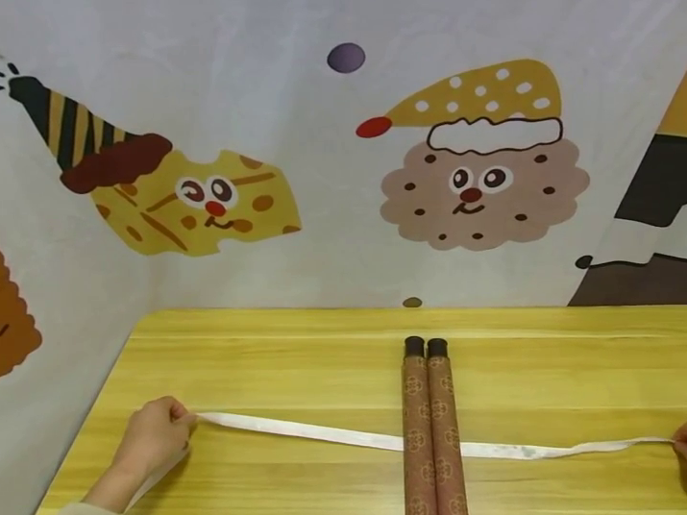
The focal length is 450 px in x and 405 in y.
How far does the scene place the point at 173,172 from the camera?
1.910 ft

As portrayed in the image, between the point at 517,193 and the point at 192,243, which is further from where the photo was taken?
the point at 192,243

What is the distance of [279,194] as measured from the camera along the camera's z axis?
0.597 metres

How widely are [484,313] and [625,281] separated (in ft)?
0.777

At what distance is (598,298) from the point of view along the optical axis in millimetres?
747

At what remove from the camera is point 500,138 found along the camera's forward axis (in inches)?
20.63

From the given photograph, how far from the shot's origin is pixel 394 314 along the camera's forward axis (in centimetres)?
77.6

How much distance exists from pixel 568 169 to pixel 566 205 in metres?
0.065

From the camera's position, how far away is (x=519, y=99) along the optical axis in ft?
1.586

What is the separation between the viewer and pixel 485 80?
0.468m

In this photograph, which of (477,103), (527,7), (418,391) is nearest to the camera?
(527,7)

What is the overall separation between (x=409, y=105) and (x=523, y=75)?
12.5 cm

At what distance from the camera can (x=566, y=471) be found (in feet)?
1.849

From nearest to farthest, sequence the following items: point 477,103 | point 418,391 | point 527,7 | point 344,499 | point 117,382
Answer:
point 527,7
point 477,103
point 344,499
point 418,391
point 117,382

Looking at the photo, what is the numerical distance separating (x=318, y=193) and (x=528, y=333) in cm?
43.4

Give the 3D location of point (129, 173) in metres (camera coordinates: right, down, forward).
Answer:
(-0.265, -0.114, 0.581)

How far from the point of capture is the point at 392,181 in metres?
0.575

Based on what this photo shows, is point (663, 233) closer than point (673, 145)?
No

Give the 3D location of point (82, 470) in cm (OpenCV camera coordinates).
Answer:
(-33.2, 30.1, 60.7)

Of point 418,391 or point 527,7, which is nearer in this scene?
point 527,7

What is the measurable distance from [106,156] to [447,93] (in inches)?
16.10

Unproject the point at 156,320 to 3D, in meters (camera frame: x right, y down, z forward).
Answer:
(-0.313, 0.117, 0.784)

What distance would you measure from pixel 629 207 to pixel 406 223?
309 millimetres
